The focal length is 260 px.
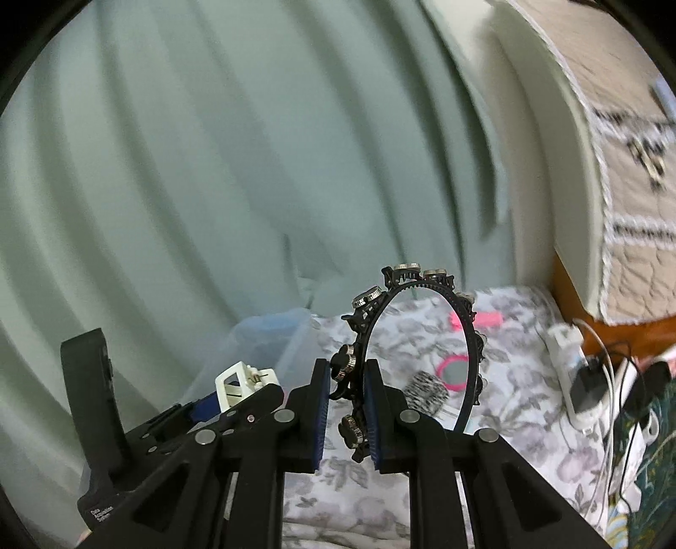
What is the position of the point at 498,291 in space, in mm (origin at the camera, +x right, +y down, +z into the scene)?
(346, -13, 506)

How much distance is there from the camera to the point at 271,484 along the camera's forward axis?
51 mm

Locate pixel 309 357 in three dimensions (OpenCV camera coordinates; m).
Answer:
(-0.057, 0.103, 0.433)

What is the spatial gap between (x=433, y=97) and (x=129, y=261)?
0.603 metres

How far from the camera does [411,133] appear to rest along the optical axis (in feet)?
1.123

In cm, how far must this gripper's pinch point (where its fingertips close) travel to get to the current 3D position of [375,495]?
28.7

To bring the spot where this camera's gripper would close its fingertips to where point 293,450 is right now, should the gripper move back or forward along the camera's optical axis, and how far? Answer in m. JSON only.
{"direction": "back", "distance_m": 0.060}

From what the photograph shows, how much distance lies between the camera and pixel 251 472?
2.13 inches

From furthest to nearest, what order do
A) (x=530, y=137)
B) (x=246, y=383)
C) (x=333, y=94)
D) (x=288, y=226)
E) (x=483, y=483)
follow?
(x=288, y=226) → (x=333, y=94) → (x=530, y=137) → (x=246, y=383) → (x=483, y=483)

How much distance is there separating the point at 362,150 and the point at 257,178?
227 mm

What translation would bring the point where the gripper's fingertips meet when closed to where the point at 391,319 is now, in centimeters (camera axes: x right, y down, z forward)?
(11.2, 1.4, 46.6)

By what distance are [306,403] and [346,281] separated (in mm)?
532

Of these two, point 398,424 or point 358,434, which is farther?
point 358,434

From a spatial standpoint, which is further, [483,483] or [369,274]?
[369,274]

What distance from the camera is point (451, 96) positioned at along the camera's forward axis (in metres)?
0.277

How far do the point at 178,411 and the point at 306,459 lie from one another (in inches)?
6.94

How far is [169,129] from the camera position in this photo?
0.385 metres

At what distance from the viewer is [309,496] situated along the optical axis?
0.312 meters

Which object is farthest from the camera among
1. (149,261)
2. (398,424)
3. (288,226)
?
(288,226)

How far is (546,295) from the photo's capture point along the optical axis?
1.390 ft

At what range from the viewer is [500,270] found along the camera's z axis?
1.582 ft

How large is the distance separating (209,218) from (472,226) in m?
0.548

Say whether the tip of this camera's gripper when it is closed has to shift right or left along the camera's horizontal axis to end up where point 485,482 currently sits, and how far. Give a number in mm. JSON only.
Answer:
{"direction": "right", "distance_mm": 38}

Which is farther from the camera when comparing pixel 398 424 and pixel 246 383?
pixel 246 383

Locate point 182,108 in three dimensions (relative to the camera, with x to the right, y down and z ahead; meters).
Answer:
(-0.347, -0.406, 0.365)

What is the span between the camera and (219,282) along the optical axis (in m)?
0.599

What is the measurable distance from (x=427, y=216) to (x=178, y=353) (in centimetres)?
57.3
